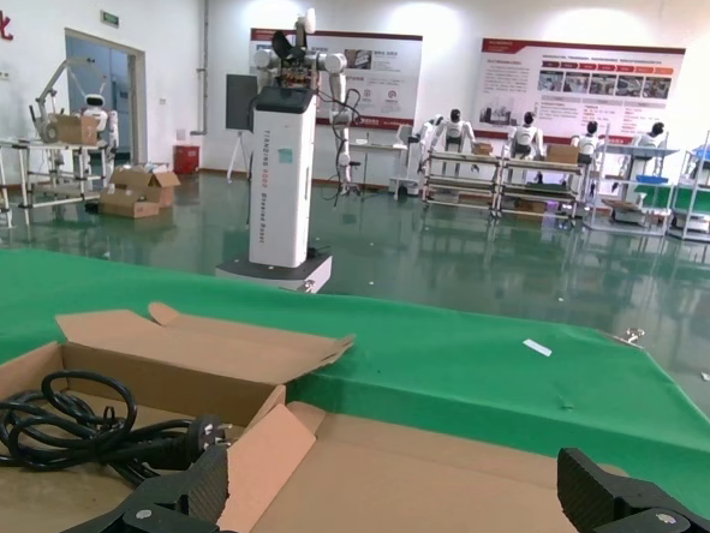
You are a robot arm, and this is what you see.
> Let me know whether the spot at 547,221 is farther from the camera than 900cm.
no
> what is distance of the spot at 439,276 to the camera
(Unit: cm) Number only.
356.7
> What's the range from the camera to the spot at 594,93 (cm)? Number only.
594.8
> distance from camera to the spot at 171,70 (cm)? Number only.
650.1
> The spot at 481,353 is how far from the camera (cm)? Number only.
63.3
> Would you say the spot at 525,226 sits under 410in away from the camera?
yes
